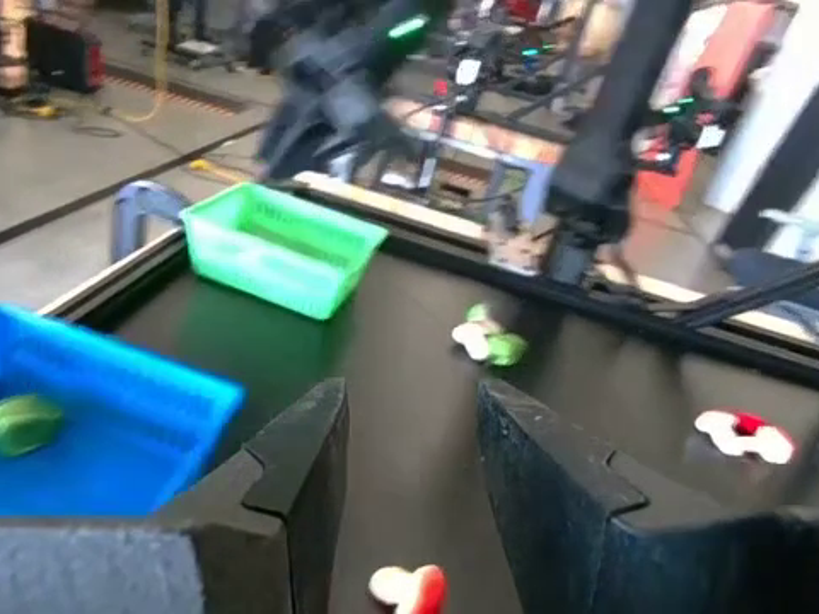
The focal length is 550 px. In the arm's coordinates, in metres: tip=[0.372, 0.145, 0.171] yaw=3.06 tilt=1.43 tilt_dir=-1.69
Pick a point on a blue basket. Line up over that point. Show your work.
Blue basket: at (79, 478)
Where the gripper would land: below the picture
Error right in the picture ≈ -0.127 m
Error up in the picture ≈ 0.118 m
Picture right, in the arm's axes = (cos(yaw), sin(yaw)) = (cos(3.06), sin(3.06)) = (-0.997, 0.082)
Picture up, in the arm's axes = (-sin(yaw), cos(yaw)) = (-0.082, -0.997)
Move = error right × picture right + error up × picture up = -0.127 × (-0.997, 0.082) + 0.118 × (-0.082, -0.997) = (0.117, -0.128) m
New position = tip + move = (0.372, 0.145) + (0.117, -0.128) = (0.489, 0.017) m
Length of the move = √(0.117² + (-0.128)²) = 0.173 m
Lined up before the move (within 0.02 m)? 0.173 ≥ 0.02, so no
